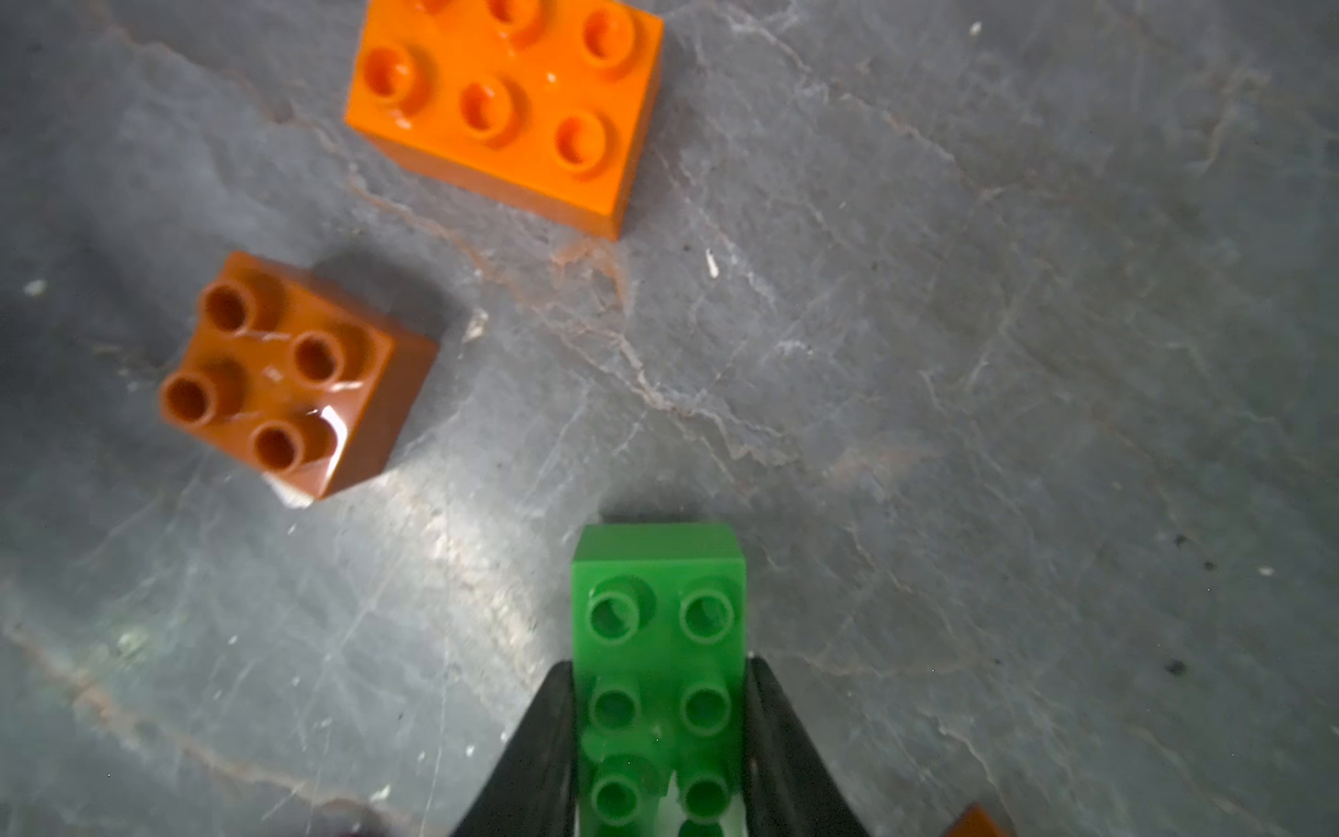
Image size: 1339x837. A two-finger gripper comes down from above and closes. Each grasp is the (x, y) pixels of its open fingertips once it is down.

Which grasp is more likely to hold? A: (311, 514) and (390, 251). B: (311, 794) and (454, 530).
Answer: A

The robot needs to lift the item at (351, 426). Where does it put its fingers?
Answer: [[182, 311], [473, 430]]

